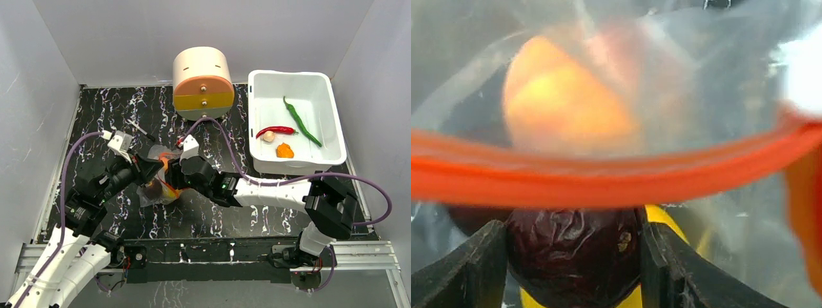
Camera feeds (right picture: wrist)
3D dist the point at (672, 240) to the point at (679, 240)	2 mm.
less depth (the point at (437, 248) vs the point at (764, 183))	The point at (764, 183).
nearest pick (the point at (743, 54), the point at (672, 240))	The point at (672, 240).
